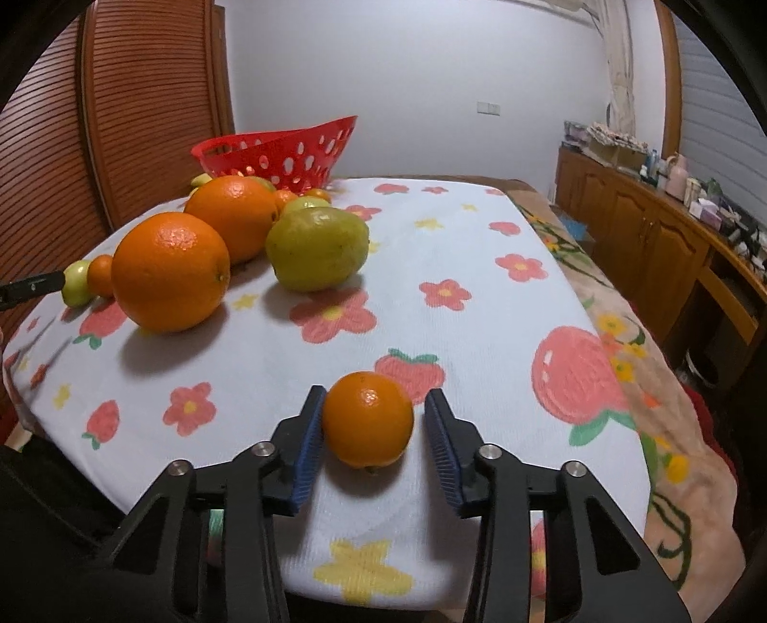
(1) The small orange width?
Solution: 3.3 cm
